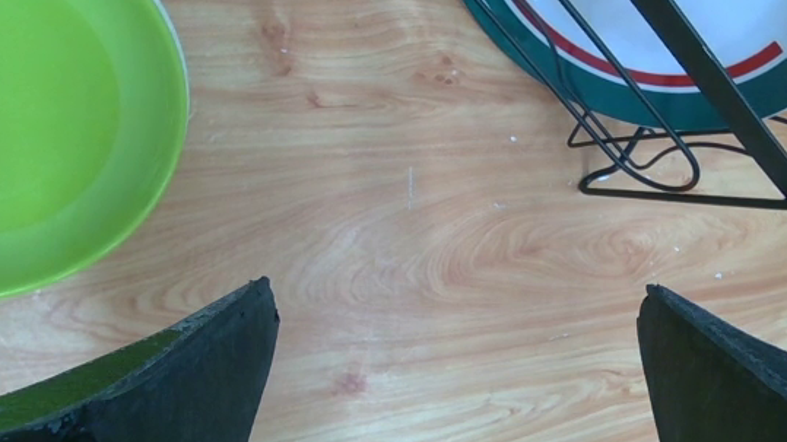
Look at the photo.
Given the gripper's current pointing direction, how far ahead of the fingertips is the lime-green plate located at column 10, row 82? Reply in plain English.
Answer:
Estimated 11.2 centimetres.
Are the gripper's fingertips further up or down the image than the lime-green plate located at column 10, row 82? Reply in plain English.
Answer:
The gripper's fingertips are further down in the image.
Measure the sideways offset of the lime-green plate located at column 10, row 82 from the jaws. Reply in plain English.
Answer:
Probably 17.4 centimetres left.
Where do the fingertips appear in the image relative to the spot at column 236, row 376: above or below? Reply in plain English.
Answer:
In the image, the fingertips are above the spot at column 236, row 376.
